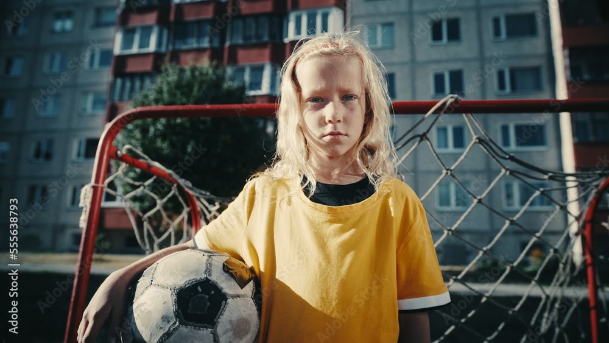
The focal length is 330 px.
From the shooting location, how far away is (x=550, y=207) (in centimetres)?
1135

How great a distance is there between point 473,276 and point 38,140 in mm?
18763

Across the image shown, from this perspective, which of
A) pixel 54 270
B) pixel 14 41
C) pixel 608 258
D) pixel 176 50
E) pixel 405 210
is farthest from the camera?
pixel 14 41

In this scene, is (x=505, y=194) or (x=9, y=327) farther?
(x=505, y=194)

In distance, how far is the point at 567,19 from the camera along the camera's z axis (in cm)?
1168

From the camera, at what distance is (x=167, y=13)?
14.1 metres

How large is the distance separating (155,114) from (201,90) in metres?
8.55

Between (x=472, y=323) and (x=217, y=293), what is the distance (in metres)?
4.70

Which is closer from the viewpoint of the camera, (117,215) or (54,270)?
(54,270)

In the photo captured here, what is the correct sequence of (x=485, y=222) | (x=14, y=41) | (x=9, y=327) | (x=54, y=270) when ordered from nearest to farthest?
(x=9, y=327)
(x=54, y=270)
(x=485, y=222)
(x=14, y=41)

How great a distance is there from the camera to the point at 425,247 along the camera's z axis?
1135 mm

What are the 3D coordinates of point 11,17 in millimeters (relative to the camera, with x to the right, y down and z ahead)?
(-15186, -7964, 17328)

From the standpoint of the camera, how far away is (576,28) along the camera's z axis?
11539 mm

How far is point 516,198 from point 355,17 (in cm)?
913

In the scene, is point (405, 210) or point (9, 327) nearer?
point (405, 210)

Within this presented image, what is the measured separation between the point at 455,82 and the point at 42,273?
14.4 metres

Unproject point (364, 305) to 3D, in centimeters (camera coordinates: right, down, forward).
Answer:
(19, 42, 105)

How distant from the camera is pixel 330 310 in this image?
3.42 feet

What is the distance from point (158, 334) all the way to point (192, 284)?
6.6 inches

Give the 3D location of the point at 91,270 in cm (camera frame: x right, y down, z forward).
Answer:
(-600, 280, 941)

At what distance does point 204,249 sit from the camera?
1.26 meters

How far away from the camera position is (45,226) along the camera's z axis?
1453 cm

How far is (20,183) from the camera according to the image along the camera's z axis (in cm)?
1520
